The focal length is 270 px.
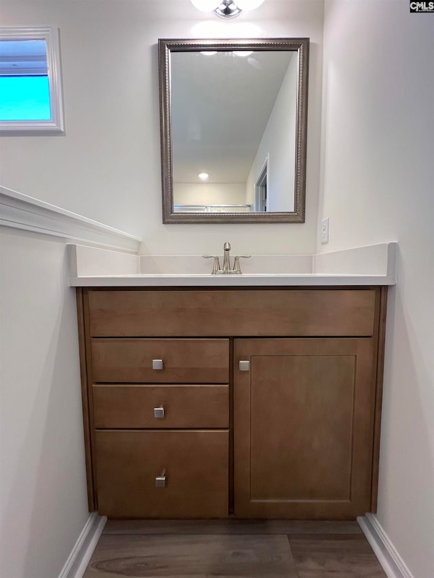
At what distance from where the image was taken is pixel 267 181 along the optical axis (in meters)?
1.44

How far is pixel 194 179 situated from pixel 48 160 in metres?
0.79

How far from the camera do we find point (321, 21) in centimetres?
135

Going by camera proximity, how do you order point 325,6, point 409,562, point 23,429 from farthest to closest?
point 325,6 → point 409,562 → point 23,429

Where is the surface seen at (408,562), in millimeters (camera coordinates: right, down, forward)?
(546, 780, 771)

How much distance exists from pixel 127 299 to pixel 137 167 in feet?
2.96

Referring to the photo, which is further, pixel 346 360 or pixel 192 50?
pixel 192 50

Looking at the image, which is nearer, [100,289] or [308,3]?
[100,289]

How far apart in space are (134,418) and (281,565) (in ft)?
2.17

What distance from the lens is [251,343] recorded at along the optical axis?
895 millimetres

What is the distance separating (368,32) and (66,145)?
4.68ft

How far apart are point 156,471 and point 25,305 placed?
27.4 inches

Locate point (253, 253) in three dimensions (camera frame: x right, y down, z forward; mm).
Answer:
(206, -197, 1507)

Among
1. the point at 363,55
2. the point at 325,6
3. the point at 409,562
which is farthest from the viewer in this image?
the point at 325,6

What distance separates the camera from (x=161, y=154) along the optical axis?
4.69 ft

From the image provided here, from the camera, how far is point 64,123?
4.68ft

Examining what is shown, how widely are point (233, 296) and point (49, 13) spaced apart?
5.75ft

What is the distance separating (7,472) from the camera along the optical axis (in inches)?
22.9

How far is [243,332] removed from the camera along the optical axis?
0.89 meters

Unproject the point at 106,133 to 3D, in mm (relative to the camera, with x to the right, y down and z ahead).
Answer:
(-584, -827, 1433)

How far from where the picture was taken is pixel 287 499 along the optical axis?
3.08 ft

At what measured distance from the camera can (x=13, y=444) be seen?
0.60 m

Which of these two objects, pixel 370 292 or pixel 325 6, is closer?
pixel 370 292
